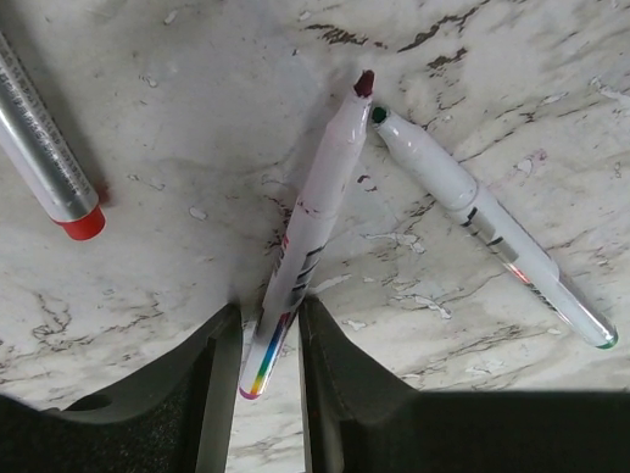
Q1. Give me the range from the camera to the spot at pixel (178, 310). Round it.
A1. About 14 centimetres.

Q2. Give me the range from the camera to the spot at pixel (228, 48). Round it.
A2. About 8 centimetres.

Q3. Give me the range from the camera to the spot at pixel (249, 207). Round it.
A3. About 11 centimetres.

